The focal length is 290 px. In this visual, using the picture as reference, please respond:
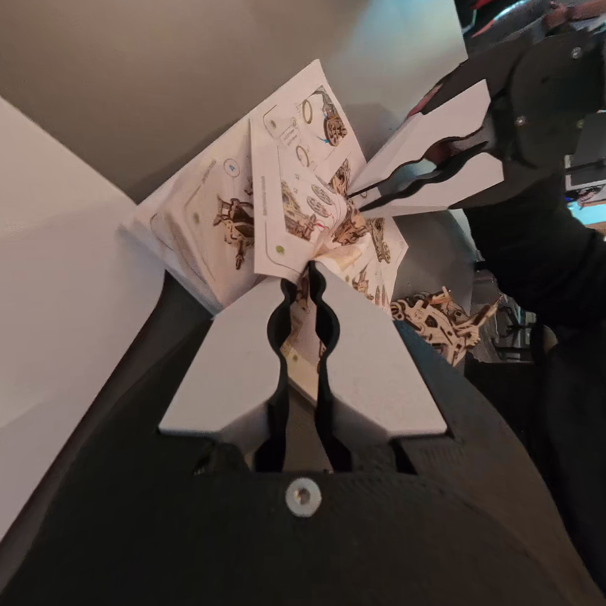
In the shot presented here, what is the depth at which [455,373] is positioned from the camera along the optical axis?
0.08 metres

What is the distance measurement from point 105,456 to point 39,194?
7.6 centimetres

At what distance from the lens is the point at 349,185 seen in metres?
0.20

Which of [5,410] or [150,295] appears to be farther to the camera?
[150,295]

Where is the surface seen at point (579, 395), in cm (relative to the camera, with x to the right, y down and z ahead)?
(30.8, 10.2, 32.5)

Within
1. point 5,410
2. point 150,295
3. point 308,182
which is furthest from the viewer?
point 308,182

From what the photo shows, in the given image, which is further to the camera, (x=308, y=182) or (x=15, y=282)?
(x=308, y=182)

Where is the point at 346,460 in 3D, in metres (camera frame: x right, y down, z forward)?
(0.026, 0.094, 0.179)

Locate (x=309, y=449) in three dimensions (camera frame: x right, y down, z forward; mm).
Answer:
(4, 83, 169)

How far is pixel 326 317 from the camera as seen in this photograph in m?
0.10

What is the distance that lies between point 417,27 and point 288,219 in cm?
37.2

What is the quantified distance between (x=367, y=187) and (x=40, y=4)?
0.540 ft

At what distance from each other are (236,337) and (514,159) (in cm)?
22.4

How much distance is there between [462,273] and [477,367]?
0.16 metres

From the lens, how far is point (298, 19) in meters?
0.17

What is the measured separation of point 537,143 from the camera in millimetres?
185

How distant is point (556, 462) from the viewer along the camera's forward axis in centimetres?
29.8

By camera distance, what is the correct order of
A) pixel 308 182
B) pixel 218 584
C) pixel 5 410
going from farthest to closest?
pixel 308 182, pixel 5 410, pixel 218 584

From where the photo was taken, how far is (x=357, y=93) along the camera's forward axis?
0.22 meters

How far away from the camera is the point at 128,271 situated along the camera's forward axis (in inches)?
3.98

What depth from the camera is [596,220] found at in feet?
11.49

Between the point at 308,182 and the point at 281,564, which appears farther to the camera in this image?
the point at 308,182
